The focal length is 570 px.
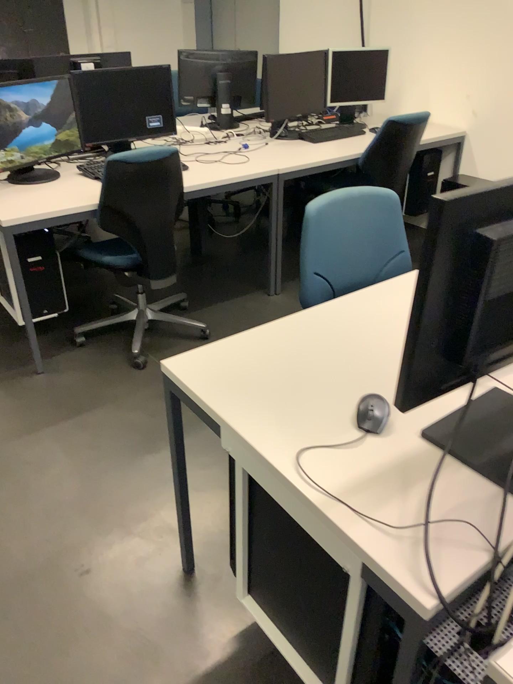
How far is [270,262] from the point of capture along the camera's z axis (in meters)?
3.17

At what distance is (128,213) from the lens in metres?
2.44

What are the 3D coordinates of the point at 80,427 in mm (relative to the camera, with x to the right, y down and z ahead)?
(-704, 373, 2281)

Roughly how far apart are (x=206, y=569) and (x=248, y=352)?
0.74m

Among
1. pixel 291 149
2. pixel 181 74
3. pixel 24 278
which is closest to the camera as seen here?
pixel 24 278

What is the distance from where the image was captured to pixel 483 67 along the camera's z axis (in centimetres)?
356

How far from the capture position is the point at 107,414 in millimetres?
2359

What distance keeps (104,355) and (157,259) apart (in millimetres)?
563

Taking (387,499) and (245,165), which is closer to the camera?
(387,499)

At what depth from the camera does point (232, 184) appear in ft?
9.30

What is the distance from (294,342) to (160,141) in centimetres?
219

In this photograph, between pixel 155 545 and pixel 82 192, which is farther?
pixel 82 192

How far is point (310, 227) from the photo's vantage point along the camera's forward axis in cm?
171

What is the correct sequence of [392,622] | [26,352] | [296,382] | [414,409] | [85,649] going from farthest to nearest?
1. [26,352]
2. [85,649]
3. [296,382]
4. [414,409]
5. [392,622]

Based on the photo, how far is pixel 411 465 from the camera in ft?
3.42

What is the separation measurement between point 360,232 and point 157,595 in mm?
1253

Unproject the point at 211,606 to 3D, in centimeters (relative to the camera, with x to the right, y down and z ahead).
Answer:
(-12, 76, 160)

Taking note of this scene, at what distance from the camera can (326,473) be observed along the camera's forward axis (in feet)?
3.35

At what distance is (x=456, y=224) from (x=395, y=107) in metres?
3.79

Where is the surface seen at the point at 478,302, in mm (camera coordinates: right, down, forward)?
(334, -49, 851)

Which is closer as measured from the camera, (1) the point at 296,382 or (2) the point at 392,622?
(2) the point at 392,622

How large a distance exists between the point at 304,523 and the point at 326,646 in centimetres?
38

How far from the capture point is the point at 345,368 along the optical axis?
51.9 inches
